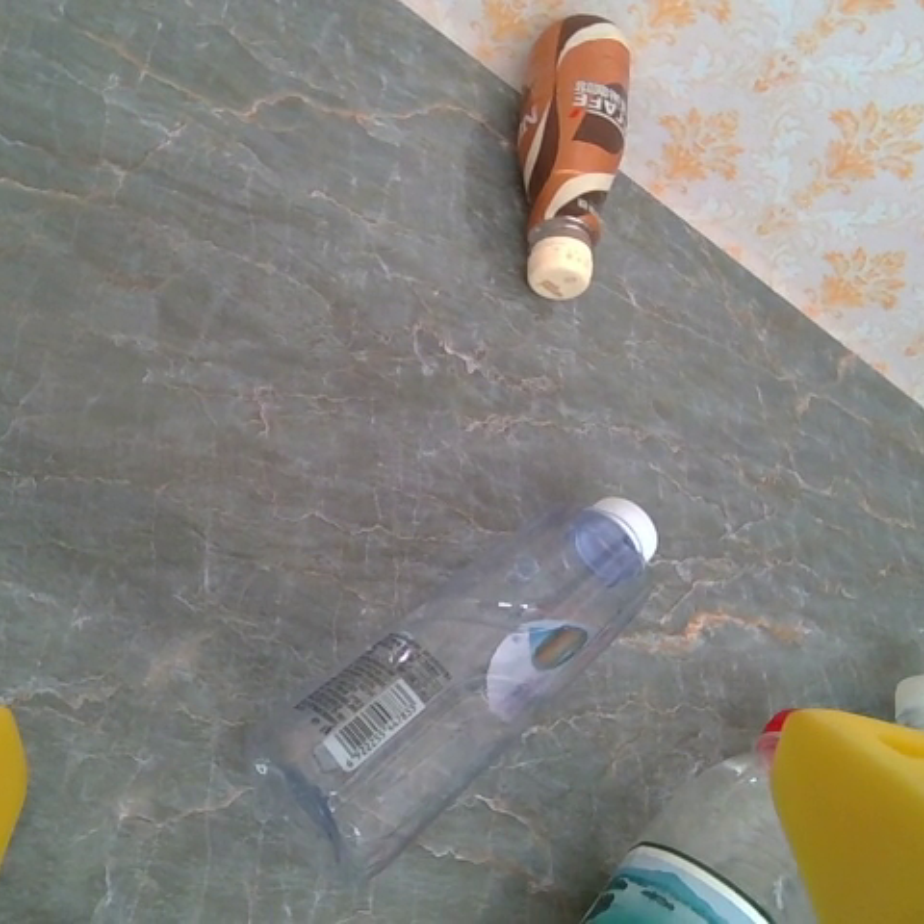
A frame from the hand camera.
- A robot ignoring depth compares the image sizes of the white cap at pixel [561, 260] and the labelled bottle at pixel [372, 751]. Would it underestimate or overestimate the true size of the labelled bottle at pixel [372, 751] relative to the white cap at pixel [561, 260]?
(A) overestimate (B) underestimate
- A
- If the arm swaps the places of the brown bottle at pixel [574, 106] and the labelled bottle at pixel [372, 751], which way does the labelled bottle at pixel [372, 751] travel in the image, left or right?
(A) right (B) left
- A
- From the camera's view, can you rule out the brown bottle at pixel [574, 106] being to the left of the labelled bottle at pixel [372, 751]?
(A) no (B) yes
- B
- If y grows downward from the top of the photo, does the white cap at pixel [561, 260] have a smaller y than the labelled bottle at pixel [372, 751]?
(A) no (B) yes
- B
- Is 'go right' good advice for getting the gripper to the white cap at pixel [561, 260], judging by the camera view?
(A) no (B) yes
- B
